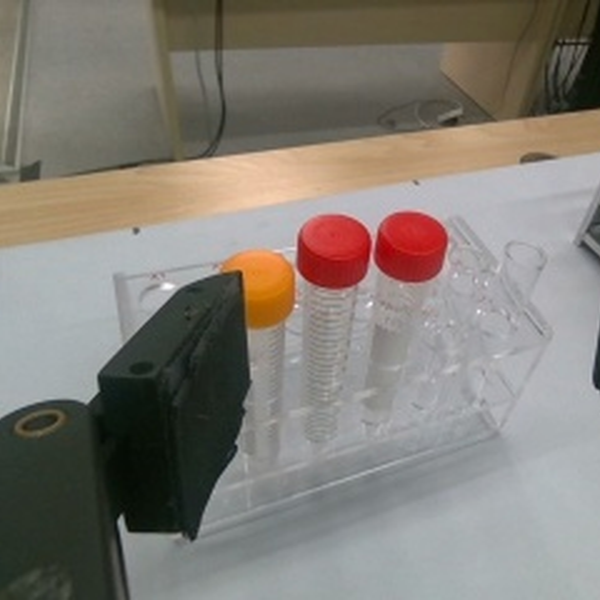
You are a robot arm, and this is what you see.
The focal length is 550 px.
the depth at the red cap @ [333, 238]? around 15.2 cm
Is the red cap @ [333, 238]'s width under 4 cm? yes
